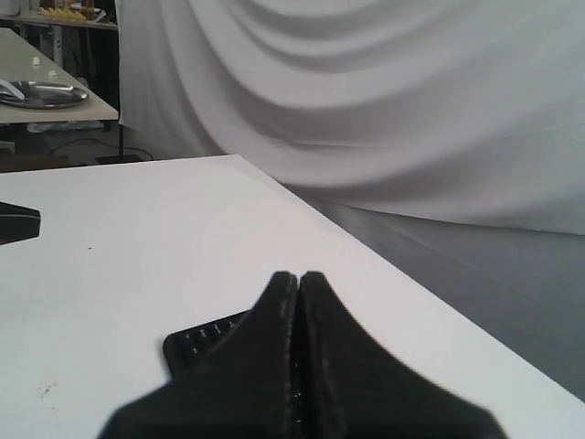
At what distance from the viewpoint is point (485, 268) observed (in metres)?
1.127

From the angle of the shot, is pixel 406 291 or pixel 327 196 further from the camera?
pixel 327 196

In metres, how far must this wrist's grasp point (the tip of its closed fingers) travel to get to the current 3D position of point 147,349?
0.482

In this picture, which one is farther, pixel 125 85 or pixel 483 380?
pixel 125 85

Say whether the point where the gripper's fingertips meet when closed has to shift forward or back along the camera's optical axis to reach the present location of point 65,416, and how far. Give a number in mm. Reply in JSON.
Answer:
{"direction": "forward", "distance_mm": 330}

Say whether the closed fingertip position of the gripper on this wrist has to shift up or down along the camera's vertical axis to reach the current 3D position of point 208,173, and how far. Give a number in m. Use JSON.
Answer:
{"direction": "up", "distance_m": 0.099}

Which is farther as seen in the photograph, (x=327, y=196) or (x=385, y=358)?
(x=327, y=196)

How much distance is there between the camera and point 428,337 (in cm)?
66.1

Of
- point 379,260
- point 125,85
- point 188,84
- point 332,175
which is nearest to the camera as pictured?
point 379,260

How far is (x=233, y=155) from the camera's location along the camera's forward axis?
1.190 m

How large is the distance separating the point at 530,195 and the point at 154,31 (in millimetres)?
1345

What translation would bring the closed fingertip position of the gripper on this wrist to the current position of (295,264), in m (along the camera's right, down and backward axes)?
(0.005, 0.075, -0.650)

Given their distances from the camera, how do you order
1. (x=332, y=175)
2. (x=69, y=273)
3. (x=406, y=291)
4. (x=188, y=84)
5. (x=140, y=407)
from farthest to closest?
(x=188, y=84)
(x=332, y=175)
(x=406, y=291)
(x=69, y=273)
(x=140, y=407)

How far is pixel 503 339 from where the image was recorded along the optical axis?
111.4 cm

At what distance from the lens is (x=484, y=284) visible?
44.70 inches

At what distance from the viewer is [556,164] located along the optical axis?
965 millimetres

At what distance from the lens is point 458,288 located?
1.185m

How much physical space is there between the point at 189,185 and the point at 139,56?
3.444 ft

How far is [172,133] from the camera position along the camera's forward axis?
1.755 meters

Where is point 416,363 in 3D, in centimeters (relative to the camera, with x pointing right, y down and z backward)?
(16.7, 21.8, -60.8)

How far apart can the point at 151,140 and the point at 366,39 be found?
3.707 feet

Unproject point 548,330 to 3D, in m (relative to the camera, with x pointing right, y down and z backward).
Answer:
(0.584, 0.295, -1.035)

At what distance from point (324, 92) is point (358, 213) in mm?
353

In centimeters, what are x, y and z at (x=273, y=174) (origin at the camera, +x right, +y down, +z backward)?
(-5.6, -8.2, -138.1)

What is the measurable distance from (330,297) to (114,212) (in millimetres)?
790

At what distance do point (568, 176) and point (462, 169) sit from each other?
0.720 feet

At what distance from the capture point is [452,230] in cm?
117.1
